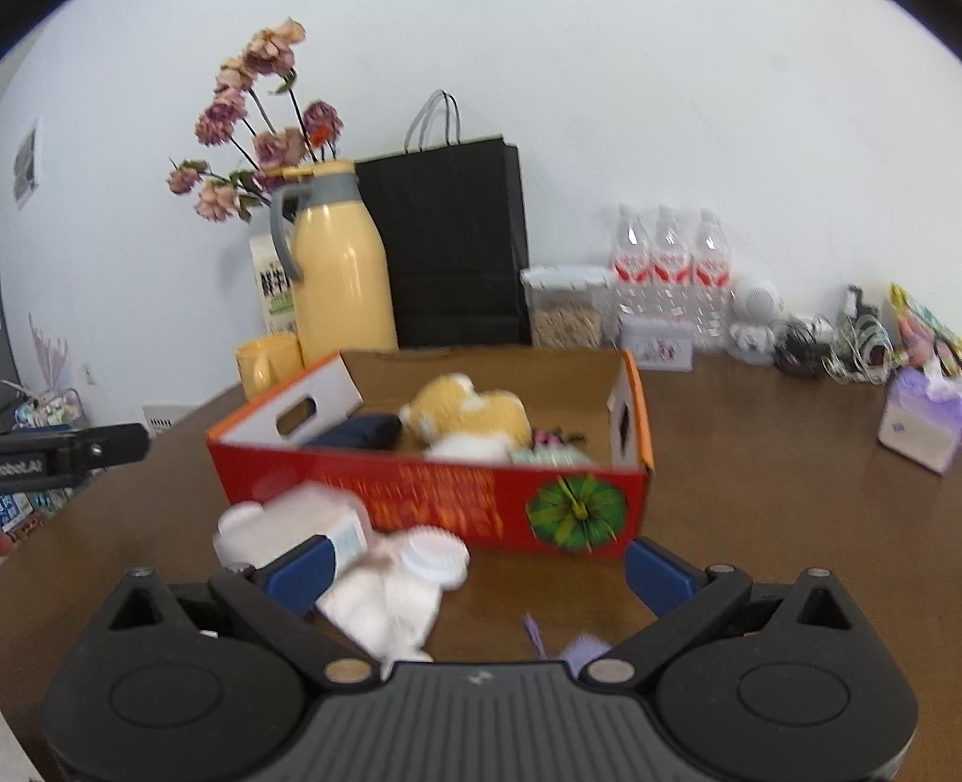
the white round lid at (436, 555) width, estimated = 40 mm.
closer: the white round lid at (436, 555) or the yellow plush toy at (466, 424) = The white round lid.
